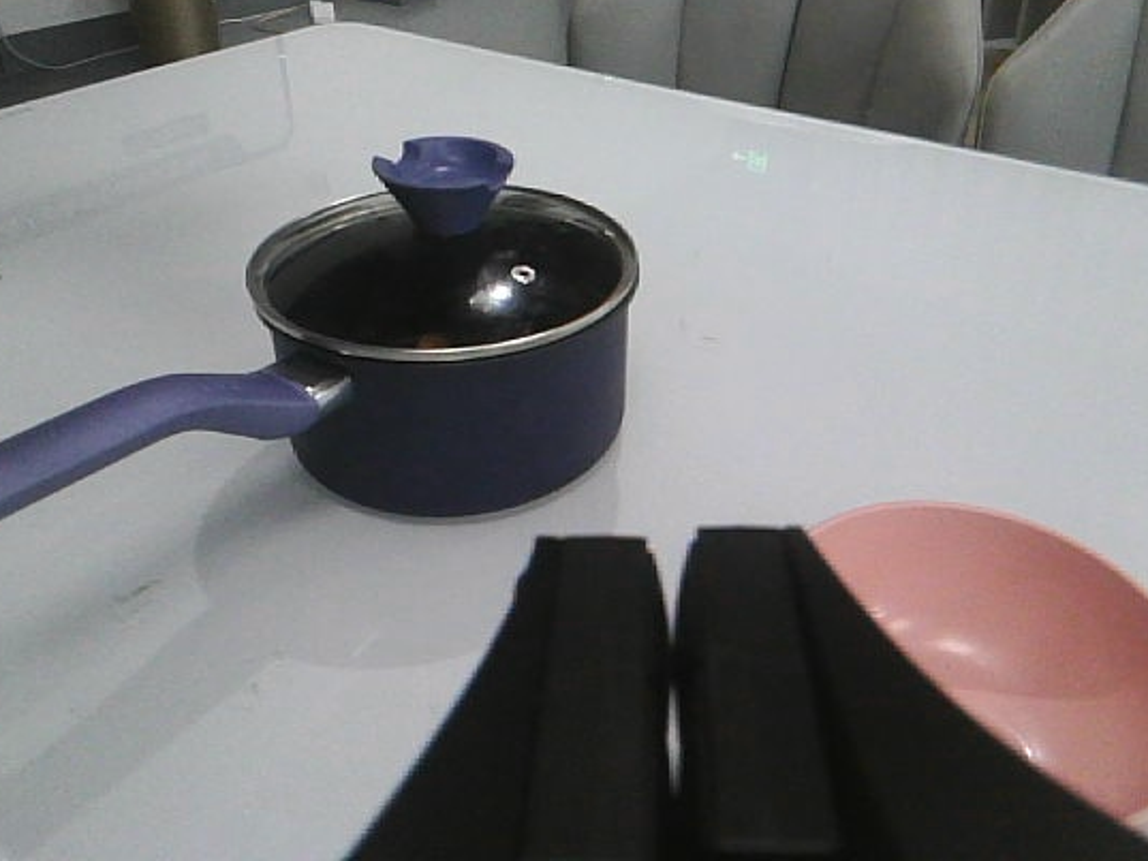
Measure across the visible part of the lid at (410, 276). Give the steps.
True span: about 16.8 cm
Edge pixels: (248, 282), (635, 269)
Apparent span = sqrt((635 - 248)^2 + (282 - 269)^2) = 387 px
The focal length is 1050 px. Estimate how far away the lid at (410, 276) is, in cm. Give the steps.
Distance from the camera = focal length * true span / apparent span = 1050 * 16.8 / 387 = 45.6 cm
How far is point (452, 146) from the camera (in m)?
0.479
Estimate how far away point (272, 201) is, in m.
0.749
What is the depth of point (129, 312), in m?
0.608
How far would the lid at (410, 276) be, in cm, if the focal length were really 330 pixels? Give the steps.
Distance from the camera = focal length * true span / apparent span = 330 * 16.8 / 387 = 14.3 cm
